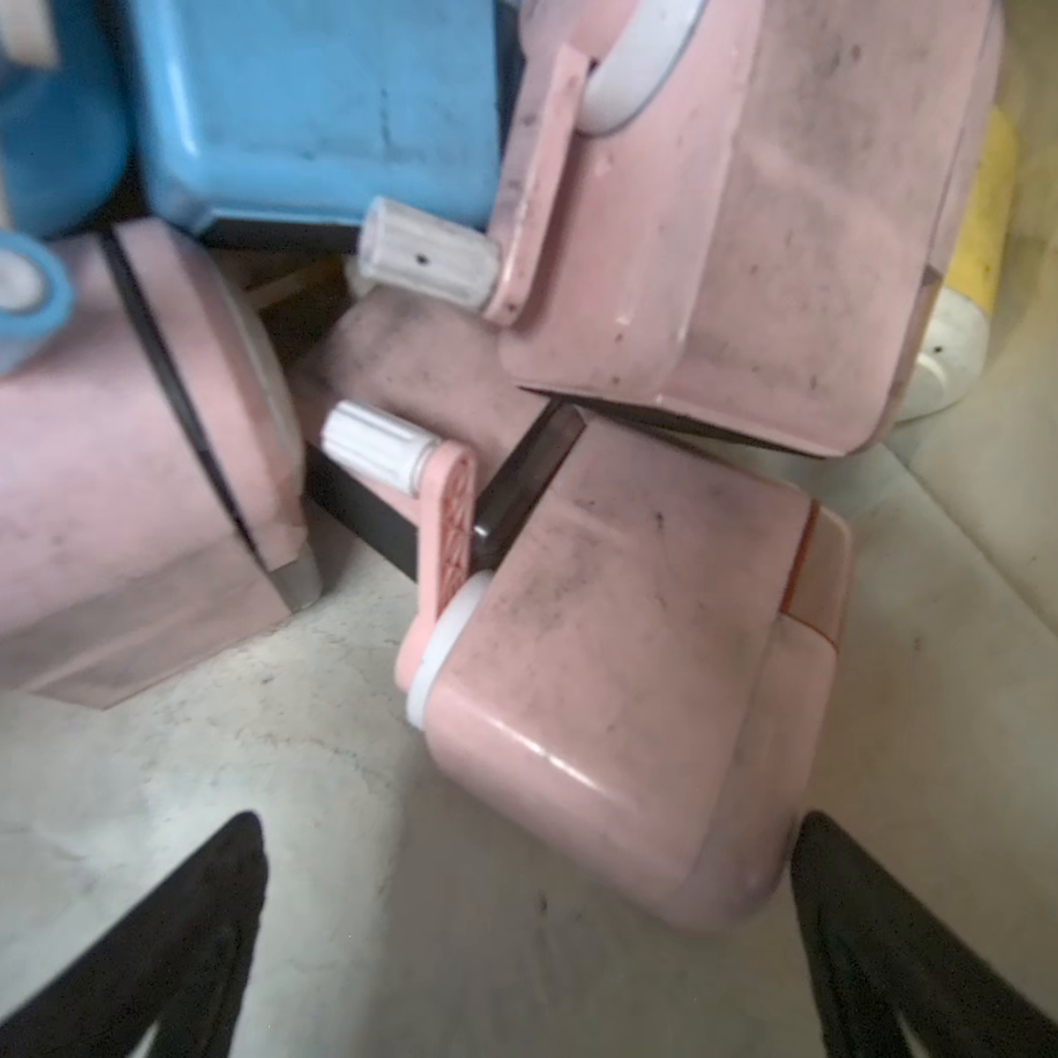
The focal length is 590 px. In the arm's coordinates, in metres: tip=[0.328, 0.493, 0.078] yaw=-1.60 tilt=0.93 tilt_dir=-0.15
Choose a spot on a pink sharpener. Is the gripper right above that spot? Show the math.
Pink sharpener: pixel (627, 698)
Where the gripper would land: (494, 847)
Offset right in the image: about 0.014 m
Offset up in the image: about 0.021 m
Image right, in the arm's axes = (cos(yaw), sin(yaw)) = (cos(-1.60), sin(-1.60)) = (-0.029, -1.000)
Image up, in the arm's axes = (-sin(yaw), cos(yaw)) = (1.000, -0.029)
Move = offset right * image right + offset up * image up = 0.014 * (-0.029, -1.000) + 0.021 * (1.000, -0.029) = (0.021, -0.015) m
New position = tip + move = (0.328, 0.493) + (0.021, -0.015) = (0.349, 0.478) m
Distance to move = sqrt(0.021^2 + (-0.015)^2) = 0.026 m
Lined up (within 0.02 m)? 0.026 >= 0.02, so no
